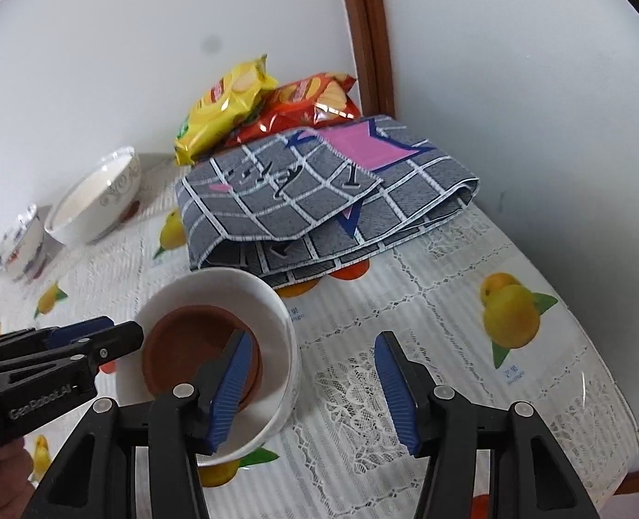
**Question:** Is it point (219, 423) or point (317, 427) that's closer to the camera?
**Answer:** Point (219, 423).

**Question:** Say which is nearer to the lens: point (301, 159) or point (450, 129).
**Answer:** Point (301, 159).

**Question:** Is point (311, 185) farther from the camera than point (240, 375)? (Y/N)
**Answer:** Y.

**Question:** Camera-to-point (392, 33) range?
**Answer:** Approximately 371 millimeters.

**Question:** Please determine how far apart point (301, 159) and point (450, 129) are.
**Answer:** Approximately 269 millimeters.

